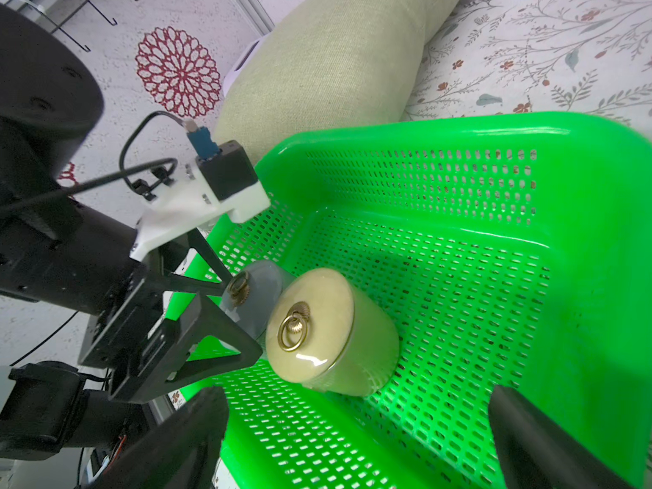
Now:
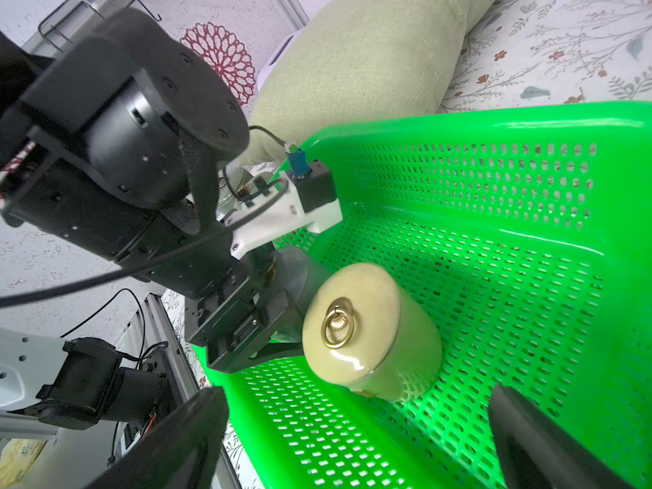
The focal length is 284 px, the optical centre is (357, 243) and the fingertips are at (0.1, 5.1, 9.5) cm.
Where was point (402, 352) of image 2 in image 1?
[366, 350]
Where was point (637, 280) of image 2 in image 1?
[577, 269]
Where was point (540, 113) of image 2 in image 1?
[487, 121]
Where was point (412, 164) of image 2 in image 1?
[378, 169]
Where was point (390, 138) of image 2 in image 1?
[356, 145]
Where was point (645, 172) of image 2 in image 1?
[576, 174]
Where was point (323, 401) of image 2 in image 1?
[299, 403]
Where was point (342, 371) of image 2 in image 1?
[302, 371]
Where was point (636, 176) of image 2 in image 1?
[569, 177]
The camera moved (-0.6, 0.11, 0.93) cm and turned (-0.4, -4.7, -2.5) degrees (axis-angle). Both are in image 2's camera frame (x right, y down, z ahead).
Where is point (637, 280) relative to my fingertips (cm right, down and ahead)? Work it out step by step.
Same point in image 1: (577, 269)
Lens distortion: small
With the camera's turn undone = (577, 269) rotated by (0.4, 4.7, 2.5) degrees = (615, 280)
Shift in x = 615 - 637 = -22 px
Pixels from centre = 615 - 357 = 258 px
Depth = (focal length × move right - pixels from centre × move ahead) / shift = (284 × (-0.6) - 258 × 0.93) / (-22) = (-170.4 - 239.94) / (-22) = -410.34 / (-22) = 18.7 cm
Right of the camera = (x - centre x) × depth / focal length = (637 - 357) × 18.7 / 284 = 18.4 cm
Down from the camera = (y - centre y) × depth / focal length = (280 - 243) × 18.7 / 284 = 2.4 cm
Offset = (right, down, depth) - fingertips = (18.4, 2.4, 18.7) - (0.1, 5.1, 9.5) = (18.3, -2.7, 9.2) cm
Between the fingers? no
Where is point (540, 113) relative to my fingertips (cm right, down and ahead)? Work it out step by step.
Same point in image 1: (487, 121)
Lens distortion: small
With the camera's turn undone = (487, 121) rotated by (0.4, 4.7, 2.5) degrees = (522, 120)
Shift in x = 522 - 540 = -18 px
Pixels from centre = 522 - 357 = 165 px
Depth = (focal length × move right - pixels from centre × move ahead) / shift = (284 × (-0.6) - 165 × 0.93) / (-18) = (-170.4 - 153.45) / (-18) = -323.85 / (-18) = 18.0 cm
Right of the camera ≈ 11.7 cm
Down from the camera ≈ -7.7 cm
Offset = (right, down, depth) - fingertips = (11.7, -7.7, 18.0) - (0.1, 5.1, 9.5) = (11.6, -12.8, 8.5) cm
Between the fingers? no
